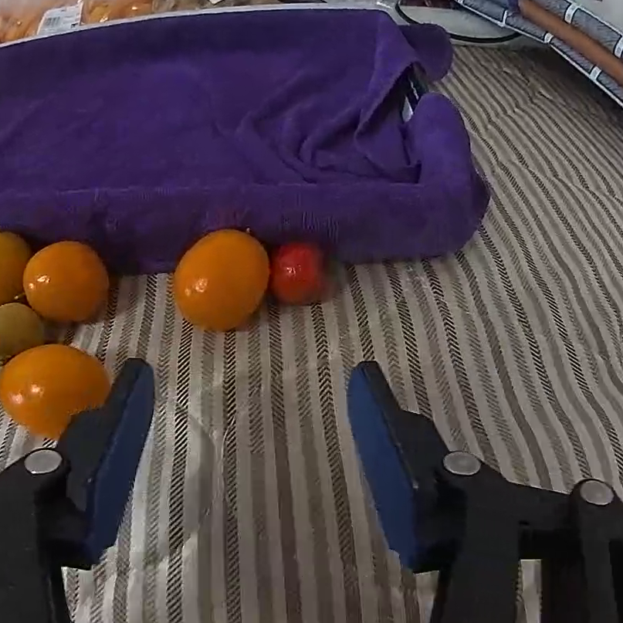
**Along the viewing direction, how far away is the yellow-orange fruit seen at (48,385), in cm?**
about 13.0 centimeters

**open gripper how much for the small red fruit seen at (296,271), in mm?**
about 20 millimeters

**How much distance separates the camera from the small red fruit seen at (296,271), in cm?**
about 16.4 centimeters

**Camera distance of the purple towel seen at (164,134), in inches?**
about 10.0 inches

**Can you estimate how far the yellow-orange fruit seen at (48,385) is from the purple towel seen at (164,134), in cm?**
about 16.3 centimeters

